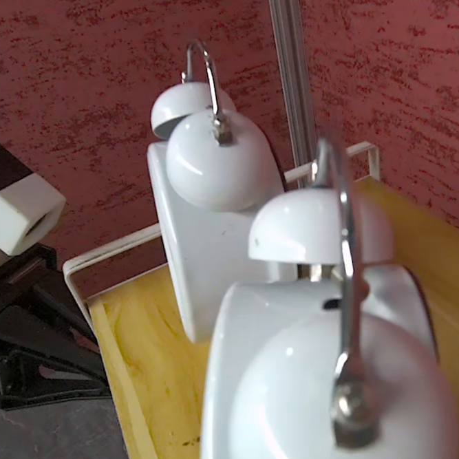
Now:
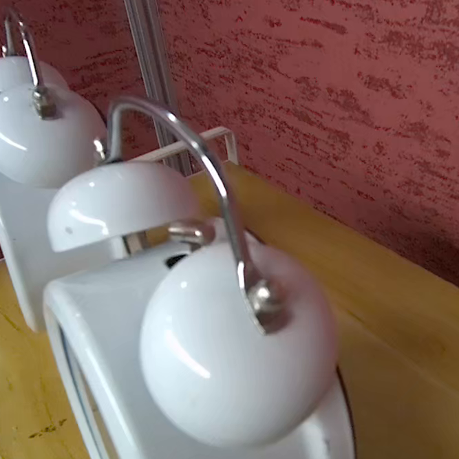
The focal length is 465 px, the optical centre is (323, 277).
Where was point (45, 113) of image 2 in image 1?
[222, 140]
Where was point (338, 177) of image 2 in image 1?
out of view
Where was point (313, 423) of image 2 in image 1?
moved
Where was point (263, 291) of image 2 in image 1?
moved
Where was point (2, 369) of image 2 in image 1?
[161, 373]
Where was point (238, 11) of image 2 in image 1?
[381, 21]
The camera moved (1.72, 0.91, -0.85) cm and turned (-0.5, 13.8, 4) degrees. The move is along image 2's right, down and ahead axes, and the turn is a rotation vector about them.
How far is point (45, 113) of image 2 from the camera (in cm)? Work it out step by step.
Match in image 1: (222, 140)
Lens distortion: small, but non-square pixels can throw off triangulation
Depth ~ 14.8 cm
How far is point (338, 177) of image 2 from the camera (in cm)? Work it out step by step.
Match in image 1: out of view, so can't triangulate
Depth ~ 53.9 cm
